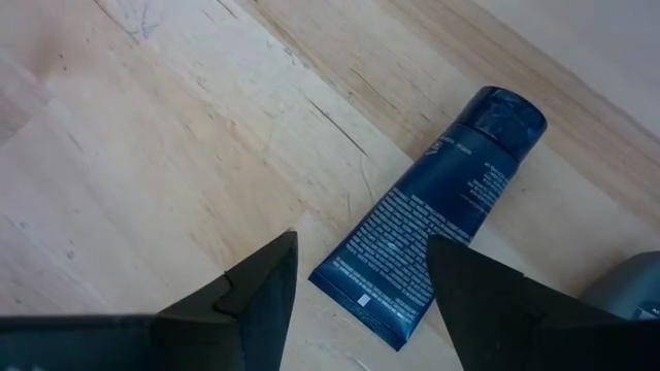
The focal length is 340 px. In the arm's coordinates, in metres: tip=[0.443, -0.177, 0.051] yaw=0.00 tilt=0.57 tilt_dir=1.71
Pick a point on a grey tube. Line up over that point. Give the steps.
Grey tube: at (629, 289)
Where the gripper would land: (364, 249)
Gap right in the picture: about 0.103 m
Gap up in the picture: about -0.016 m
Picture right, in the arm's axes = (cos(yaw), sin(yaw)) = (cos(0.00), sin(0.00)) = (1.000, 0.000)
Picture up, in the arm's axes = (-sin(yaw), cos(yaw)) = (0.000, 1.000)
Move = gap right * picture right + gap up * picture up = 0.103 * (1.000, 0.000) + (-0.016) * (0.000, 1.000) = (0.103, -0.016) m
Target = tip + move = (0.443, -0.177) + (0.103, -0.016) = (0.546, -0.193) m
Length of the move = sqrt(0.103^2 + (-0.016)^2) = 0.104 m
Lined up before the move (within 0.02 m)? 0.104 >= 0.02, so no
